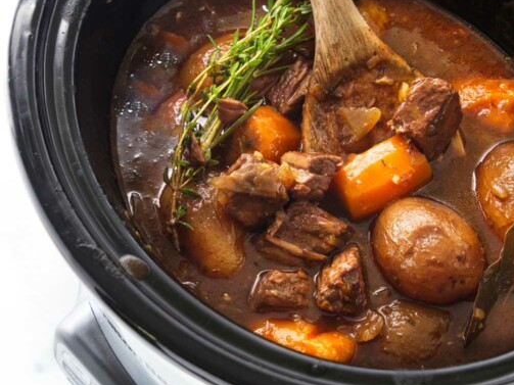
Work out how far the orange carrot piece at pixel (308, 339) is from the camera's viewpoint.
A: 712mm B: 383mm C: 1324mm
A
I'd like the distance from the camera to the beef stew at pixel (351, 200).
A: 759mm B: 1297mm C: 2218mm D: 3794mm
A
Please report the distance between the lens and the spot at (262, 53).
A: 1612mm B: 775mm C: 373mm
B
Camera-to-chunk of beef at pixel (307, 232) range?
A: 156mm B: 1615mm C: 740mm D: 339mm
C
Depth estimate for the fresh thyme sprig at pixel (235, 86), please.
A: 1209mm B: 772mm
B
